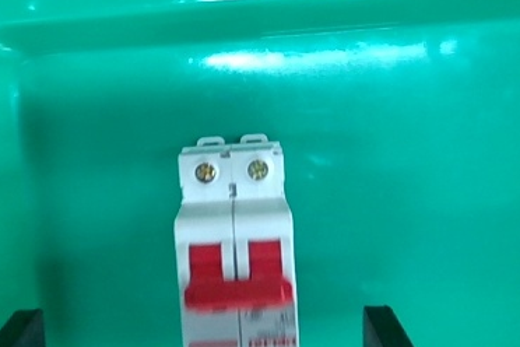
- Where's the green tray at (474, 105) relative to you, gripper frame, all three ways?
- Right 4.3 in / up 2.3 in / forward 2.5 in.
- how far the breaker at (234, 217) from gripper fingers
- 1.3 in.
